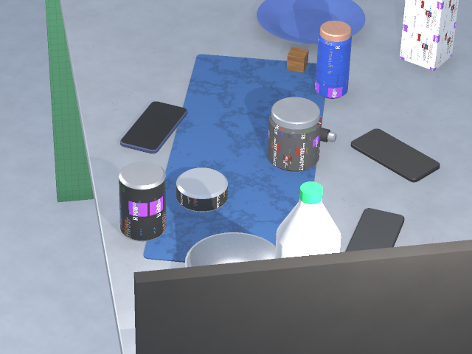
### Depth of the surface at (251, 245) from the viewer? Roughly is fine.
2.4 m.

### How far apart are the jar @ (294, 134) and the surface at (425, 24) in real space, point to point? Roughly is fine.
0.4 m.

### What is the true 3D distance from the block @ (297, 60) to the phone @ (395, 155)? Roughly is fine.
0.3 m.

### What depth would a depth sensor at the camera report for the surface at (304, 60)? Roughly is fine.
2.8 m.

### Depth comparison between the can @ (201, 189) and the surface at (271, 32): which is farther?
The surface at (271, 32).

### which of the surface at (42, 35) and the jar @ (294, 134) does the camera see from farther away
The surface at (42, 35).

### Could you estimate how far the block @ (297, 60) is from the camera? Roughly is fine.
2.8 m.

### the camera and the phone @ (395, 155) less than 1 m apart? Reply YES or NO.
NO.

